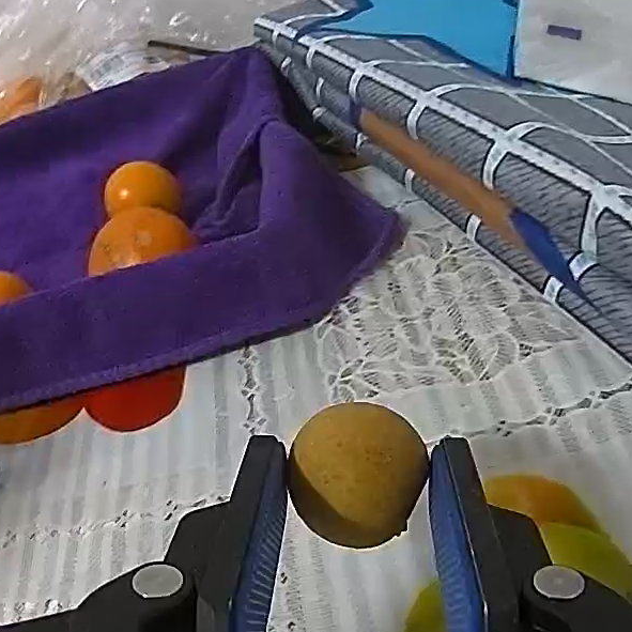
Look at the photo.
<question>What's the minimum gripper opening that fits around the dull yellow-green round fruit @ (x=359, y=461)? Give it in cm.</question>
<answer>2.5 centimeters</answer>
